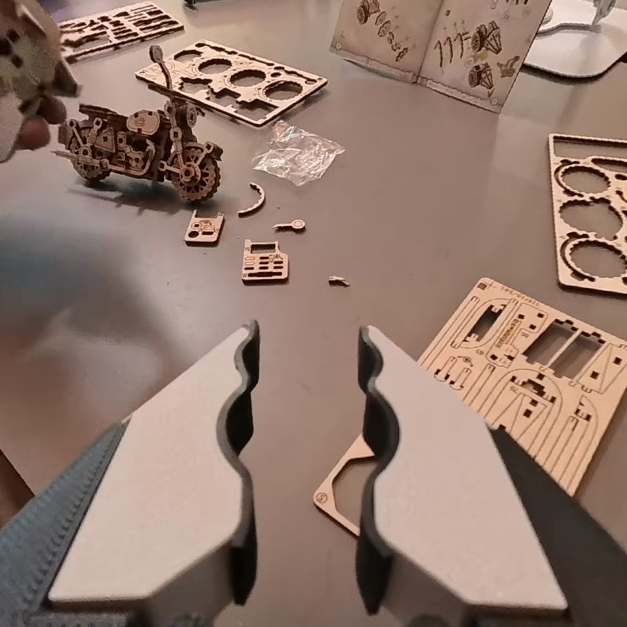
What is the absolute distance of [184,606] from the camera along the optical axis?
2.41 inches

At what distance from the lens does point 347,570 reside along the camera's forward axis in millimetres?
183

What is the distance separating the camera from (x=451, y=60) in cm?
43.4

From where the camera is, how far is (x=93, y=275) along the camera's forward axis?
305 millimetres

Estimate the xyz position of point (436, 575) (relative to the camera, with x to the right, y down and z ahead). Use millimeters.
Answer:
(17, 37, 62)

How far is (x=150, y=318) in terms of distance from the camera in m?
0.279

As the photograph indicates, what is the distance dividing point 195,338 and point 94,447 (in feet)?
0.611

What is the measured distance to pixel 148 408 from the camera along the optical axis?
0.096m

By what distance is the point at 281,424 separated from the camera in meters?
0.230

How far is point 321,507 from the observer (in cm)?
19.9

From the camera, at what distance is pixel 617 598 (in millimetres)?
59

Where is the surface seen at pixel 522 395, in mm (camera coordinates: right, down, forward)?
(103, 43, 232)

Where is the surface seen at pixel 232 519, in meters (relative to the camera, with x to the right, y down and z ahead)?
(-0.013, 0.033, 0.070)
